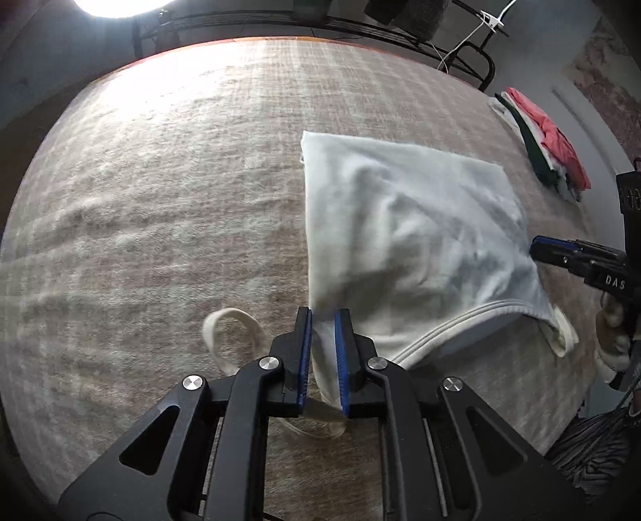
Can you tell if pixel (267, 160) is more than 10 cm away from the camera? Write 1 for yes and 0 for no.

1

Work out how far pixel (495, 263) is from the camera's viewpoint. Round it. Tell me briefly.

15 cm or so.

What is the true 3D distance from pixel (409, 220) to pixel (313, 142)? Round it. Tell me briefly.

About 8 cm, straight-line.

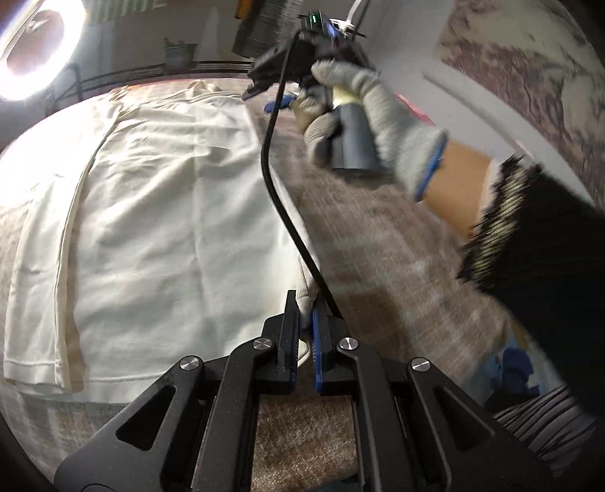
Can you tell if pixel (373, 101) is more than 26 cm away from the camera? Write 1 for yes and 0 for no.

0

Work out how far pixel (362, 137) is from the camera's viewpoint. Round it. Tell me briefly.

15 cm or so.

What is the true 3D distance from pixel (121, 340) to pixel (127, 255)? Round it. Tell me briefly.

About 6 cm, straight-line.

